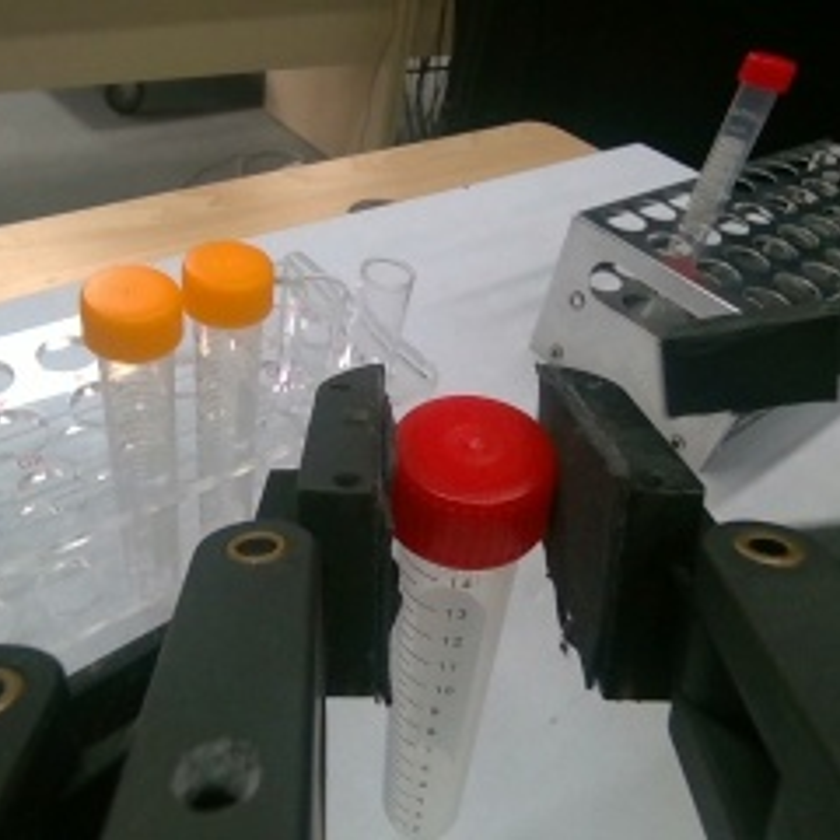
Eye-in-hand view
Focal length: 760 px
Query: If the camera rolled a full turn around its lens axis, which side of the image would the orange cap located at <131, 292> be on, right or left?
Result: left
Query: If someone viewed this photo upside down, would the red cap located at <474, 453> look lower than the orange cap located at <131, 292> to them?
Result: no
Query: From the camera's viewpoint, on which side of the red cap located at <474, 453> is the orange cap located at <131, 292> located: right or left?
Result: left
Query: Using a camera frame where z increases straight out from the lens, is the z value of the red cap located at <474, 453> smaller than that of the orange cap located at <131, 292>?
Result: yes
